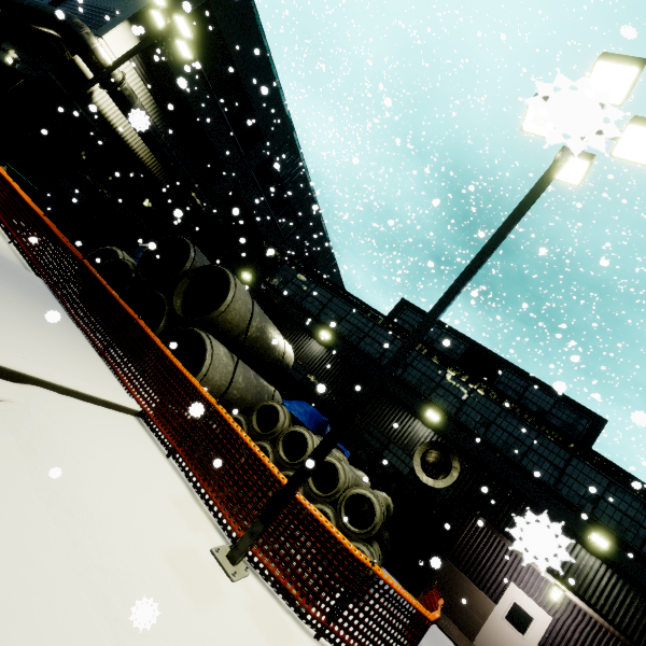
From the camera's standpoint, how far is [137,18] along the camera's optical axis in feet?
47.3

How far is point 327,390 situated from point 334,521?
773 cm

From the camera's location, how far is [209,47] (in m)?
17.2

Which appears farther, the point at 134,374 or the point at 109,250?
the point at 109,250

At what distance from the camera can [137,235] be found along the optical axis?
19.4 metres

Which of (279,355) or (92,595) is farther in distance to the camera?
(279,355)

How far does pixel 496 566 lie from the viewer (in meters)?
12.8

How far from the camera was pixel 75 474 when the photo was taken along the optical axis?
3.94 meters

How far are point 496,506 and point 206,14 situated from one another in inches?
906

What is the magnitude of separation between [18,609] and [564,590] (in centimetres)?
1478

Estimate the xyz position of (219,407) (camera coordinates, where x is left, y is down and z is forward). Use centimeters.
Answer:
(189, 155, 627)

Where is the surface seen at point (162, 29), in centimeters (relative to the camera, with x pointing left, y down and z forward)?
(634, -1154, 1370)

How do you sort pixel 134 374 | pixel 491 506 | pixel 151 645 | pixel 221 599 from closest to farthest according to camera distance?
pixel 151 645
pixel 221 599
pixel 134 374
pixel 491 506

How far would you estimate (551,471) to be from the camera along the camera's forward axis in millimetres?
12202

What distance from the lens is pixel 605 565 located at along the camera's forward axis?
1067 cm

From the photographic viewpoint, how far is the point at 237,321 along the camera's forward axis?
10.2 m

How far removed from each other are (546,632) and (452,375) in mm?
9121

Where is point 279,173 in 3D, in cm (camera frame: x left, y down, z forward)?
(308, -1050, 2443)

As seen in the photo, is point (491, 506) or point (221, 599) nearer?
point (221, 599)

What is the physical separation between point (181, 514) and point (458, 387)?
12.0m

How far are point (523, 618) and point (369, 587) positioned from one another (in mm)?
11498

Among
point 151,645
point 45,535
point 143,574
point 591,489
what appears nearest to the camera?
point 151,645

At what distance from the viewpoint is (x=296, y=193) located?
87.5ft
